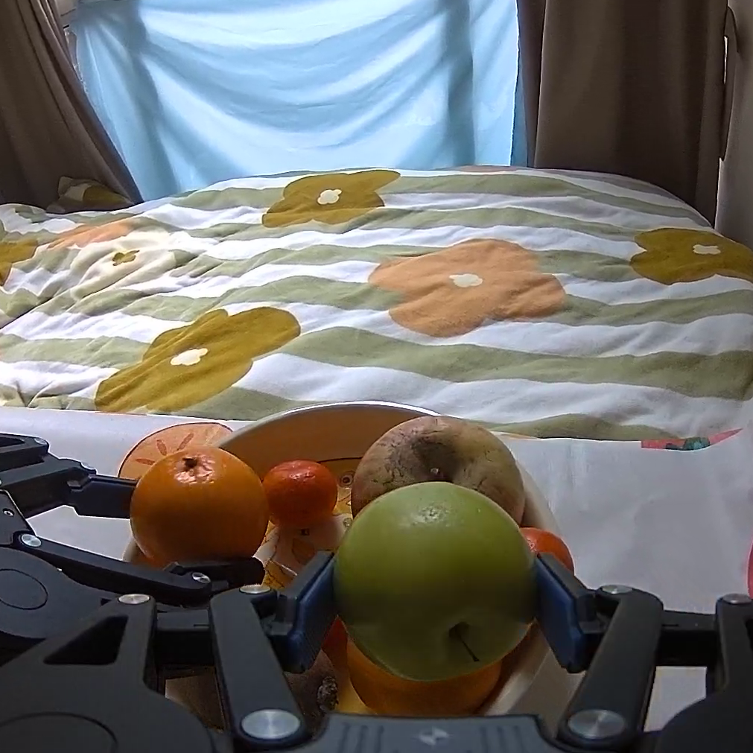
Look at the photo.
To get the brown kiwi over to the green apple, would it have to go right or left in the image? -> right
Is the green apple narrow enough to fit between gripper fingers that open to 2 centimeters? Answer yes or no. -> no
Measured from the camera, is the green apple farther or closer than the brown kiwi? -> closer
